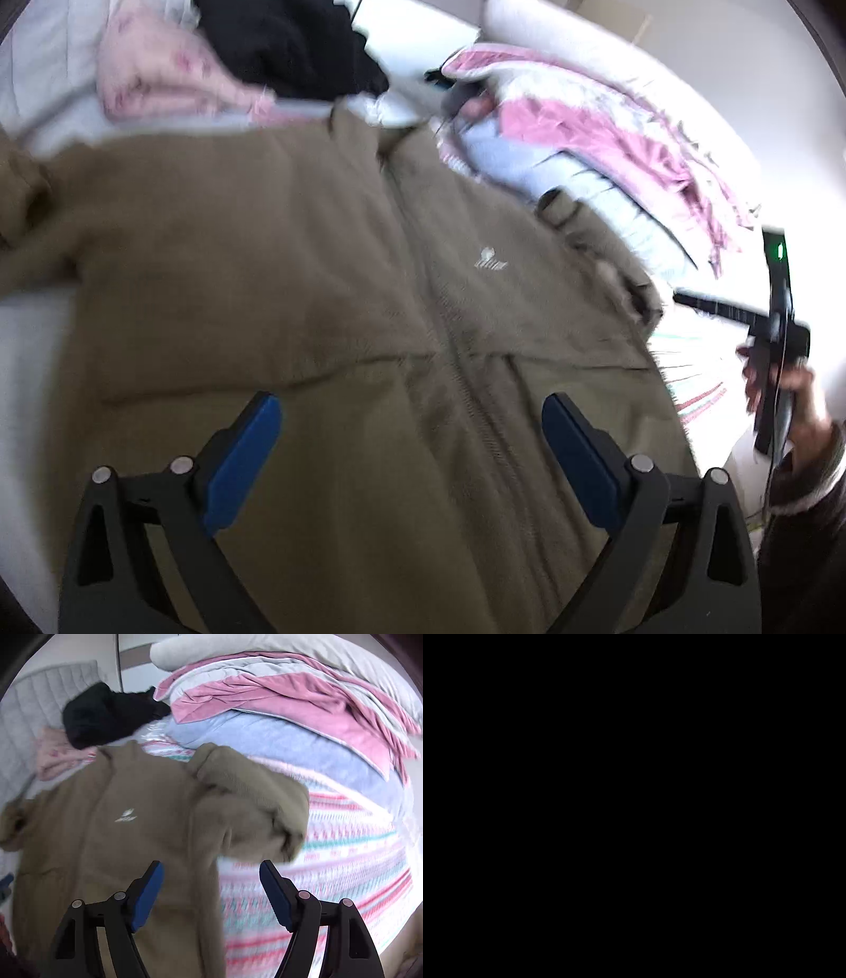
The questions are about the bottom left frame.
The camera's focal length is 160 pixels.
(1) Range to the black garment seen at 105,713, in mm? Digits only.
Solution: 394
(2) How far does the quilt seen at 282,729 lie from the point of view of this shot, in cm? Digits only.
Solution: 34.0
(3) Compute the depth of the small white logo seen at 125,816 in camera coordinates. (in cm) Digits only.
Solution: 29.7
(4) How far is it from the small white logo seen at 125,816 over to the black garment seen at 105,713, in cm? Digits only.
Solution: 43.4
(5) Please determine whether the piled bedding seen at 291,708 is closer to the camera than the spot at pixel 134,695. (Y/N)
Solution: Y.
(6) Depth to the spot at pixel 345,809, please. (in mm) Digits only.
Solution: 350
